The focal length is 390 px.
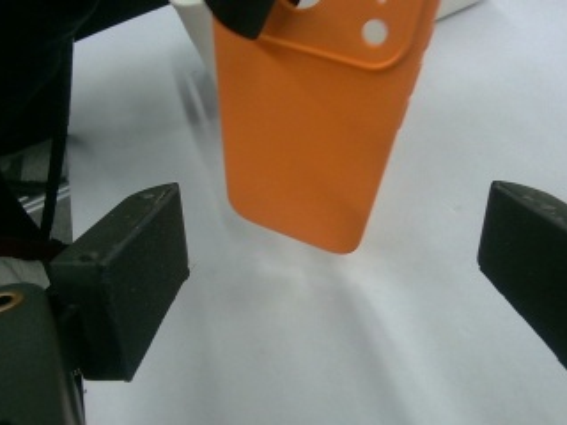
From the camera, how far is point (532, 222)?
3.13 inches

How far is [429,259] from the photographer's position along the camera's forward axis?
22.1cm

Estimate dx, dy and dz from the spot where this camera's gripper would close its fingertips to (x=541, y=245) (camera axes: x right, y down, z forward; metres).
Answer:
(0.038, 0.000, -0.035)

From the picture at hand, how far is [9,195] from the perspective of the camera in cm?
45.5

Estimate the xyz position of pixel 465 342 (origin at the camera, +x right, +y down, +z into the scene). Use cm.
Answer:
(9.3, 6.7, 19.1)

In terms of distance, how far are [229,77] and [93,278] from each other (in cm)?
10.0

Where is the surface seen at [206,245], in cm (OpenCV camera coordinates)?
(-5.1, 2.2, 26.3)

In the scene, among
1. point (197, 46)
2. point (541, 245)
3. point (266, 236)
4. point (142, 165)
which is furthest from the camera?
point (142, 165)

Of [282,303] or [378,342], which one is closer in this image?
[378,342]

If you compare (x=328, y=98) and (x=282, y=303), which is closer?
(x=328, y=98)

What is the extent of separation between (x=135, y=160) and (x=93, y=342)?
0.28 m

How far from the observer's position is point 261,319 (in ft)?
0.74

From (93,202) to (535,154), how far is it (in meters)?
0.33

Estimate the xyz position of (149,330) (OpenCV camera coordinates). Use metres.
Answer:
(-0.027, 0.024, 0.081)

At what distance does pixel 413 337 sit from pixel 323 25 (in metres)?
0.16

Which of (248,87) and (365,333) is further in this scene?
(365,333)

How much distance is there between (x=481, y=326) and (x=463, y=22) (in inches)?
10.98

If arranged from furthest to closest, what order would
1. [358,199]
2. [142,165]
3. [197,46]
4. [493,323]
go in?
[142,165] > [197,46] > [493,323] > [358,199]

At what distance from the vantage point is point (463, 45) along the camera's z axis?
320 millimetres

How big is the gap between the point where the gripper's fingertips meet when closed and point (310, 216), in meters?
0.07

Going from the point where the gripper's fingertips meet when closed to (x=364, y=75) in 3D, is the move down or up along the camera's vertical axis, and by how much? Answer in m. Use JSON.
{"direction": "up", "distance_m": 0.052}

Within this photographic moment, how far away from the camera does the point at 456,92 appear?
0.29 meters

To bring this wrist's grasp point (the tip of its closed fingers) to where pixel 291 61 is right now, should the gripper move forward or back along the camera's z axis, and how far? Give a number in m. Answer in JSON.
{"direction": "forward", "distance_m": 0.019}

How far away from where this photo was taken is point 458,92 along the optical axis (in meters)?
0.29

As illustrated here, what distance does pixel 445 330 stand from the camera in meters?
0.20

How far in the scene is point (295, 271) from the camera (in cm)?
23.7

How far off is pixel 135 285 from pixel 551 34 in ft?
1.23
